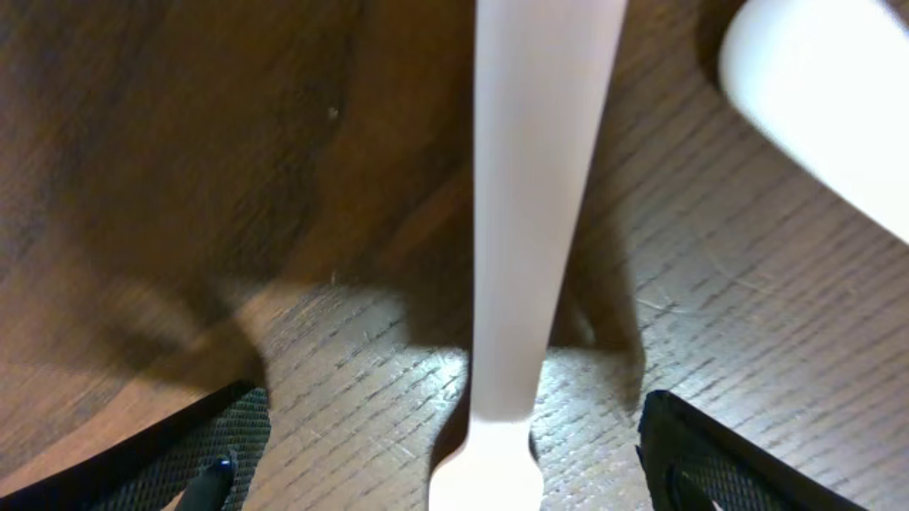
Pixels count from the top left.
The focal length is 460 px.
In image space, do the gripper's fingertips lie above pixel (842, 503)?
yes
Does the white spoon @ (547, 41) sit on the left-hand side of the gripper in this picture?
no
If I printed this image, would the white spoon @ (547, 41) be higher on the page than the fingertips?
yes
